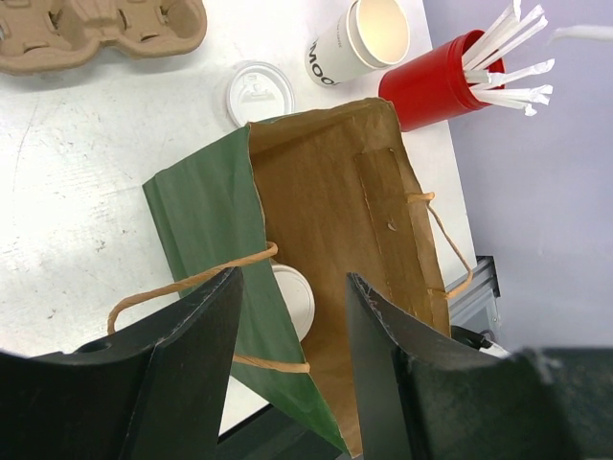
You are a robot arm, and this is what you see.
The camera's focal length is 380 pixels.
Prompt: What's the camera's distance to the loose white lid @ x=259, y=93? [inches]
Response: 19.0

Prompt: If I'm looking through this camera, how far away is the point at x=548, y=327? [inches]
Response: 29.2

Prompt: Depth estimate for the point at x=25, y=299, please. [inches]
Response: 14.0

Prompt: I'd like the distance from the camera to the point at x=254, y=53. [inches]
Response: 19.3

Prompt: How far into the scene is the point at x=196, y=409, counting from the camera? [inches]
Response: 3.6

Prompt: Which has more distance from the camera: the point at x=266, y=433 or the point at x=326, y=348?
Response: point at x=266, y=433

